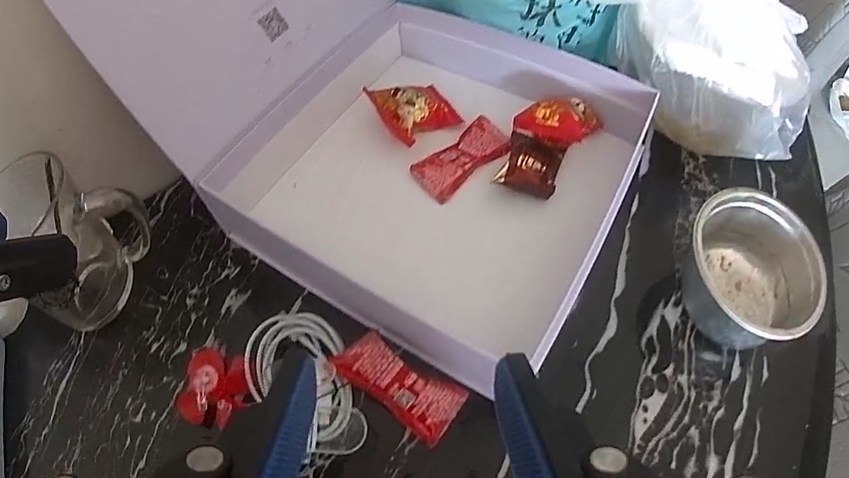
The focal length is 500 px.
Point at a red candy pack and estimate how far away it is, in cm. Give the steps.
Pixel: (402, 387)
Endpoints: (345, 351), (452, 421)
Size in the image = sqrt((452 - 345)**2 + (421 - 351)**2) = 128 px
Actual size ~ 6.9 cm
Distance from the camera = focal length * actual size / size in the image = 500 * 6.9 / 128 = 27.0 cm
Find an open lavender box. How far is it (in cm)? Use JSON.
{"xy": [357, 297], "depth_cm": 26.2}
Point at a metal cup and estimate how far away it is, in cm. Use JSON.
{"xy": [757, 271], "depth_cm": 28.7}
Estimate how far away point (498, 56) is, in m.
0.388
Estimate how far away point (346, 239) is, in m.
0.331
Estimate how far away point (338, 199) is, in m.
0.351
